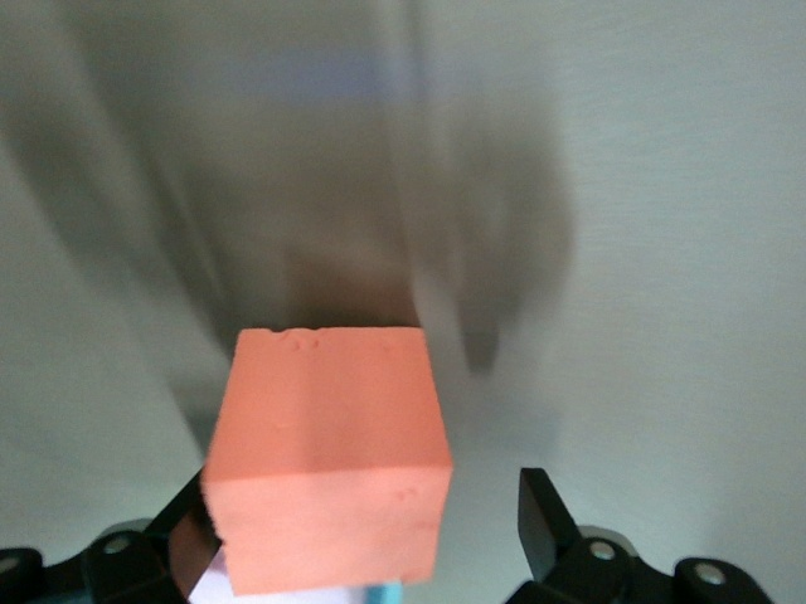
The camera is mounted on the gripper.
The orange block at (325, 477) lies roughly 6 cm from the fingertips.
